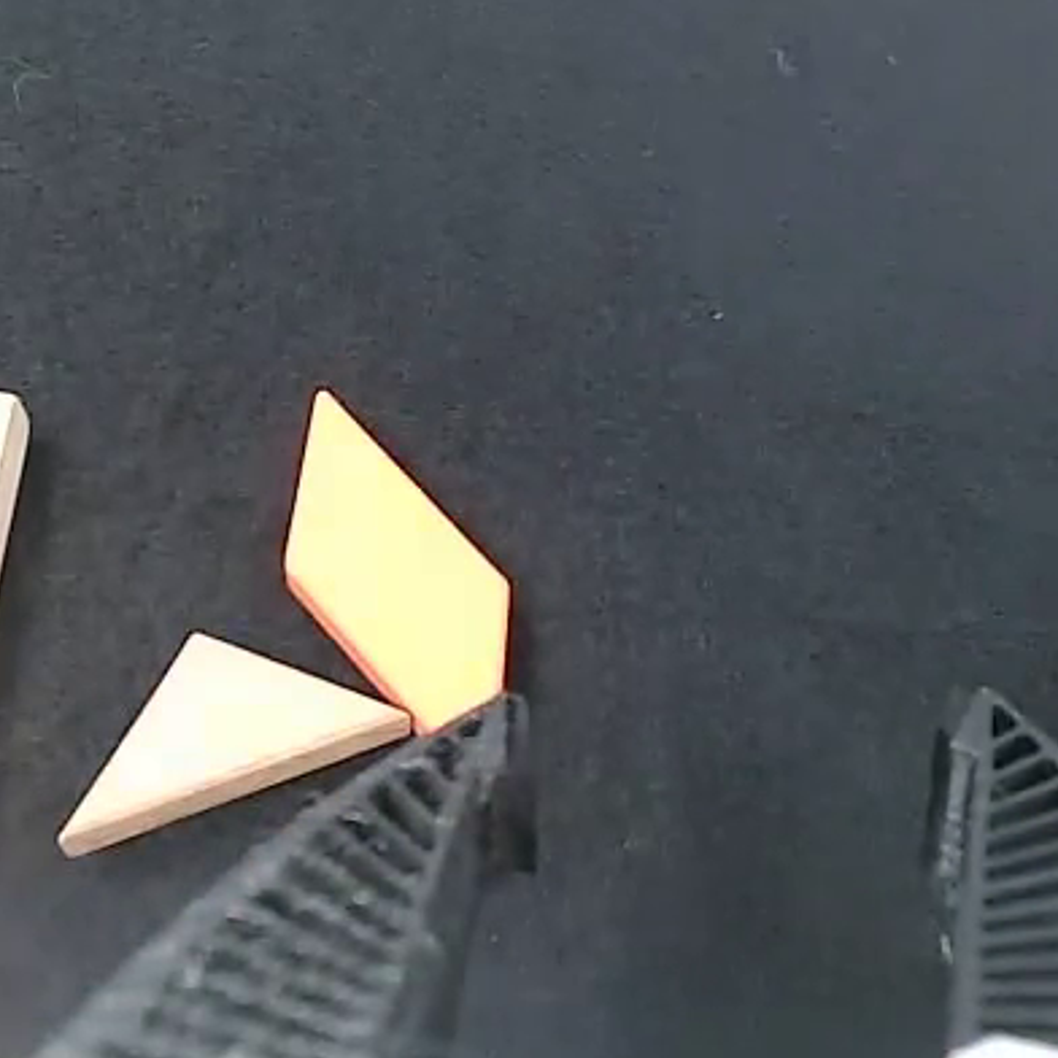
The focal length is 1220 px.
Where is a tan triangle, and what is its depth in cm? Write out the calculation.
Location: (219, 738)
Endpoints: (184, 643), (240, 798)
Apparent span = sqrt((240 - 184)^2 + (798 - 643)^2) = 165 px
Actual span ≈ 2.4 cm
Depth = focal length * actual span / apparent span = 1220 * 2.4 / 165 = 17.7 cm
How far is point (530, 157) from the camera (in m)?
0.236
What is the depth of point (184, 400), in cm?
20.1
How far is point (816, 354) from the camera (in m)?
0.220
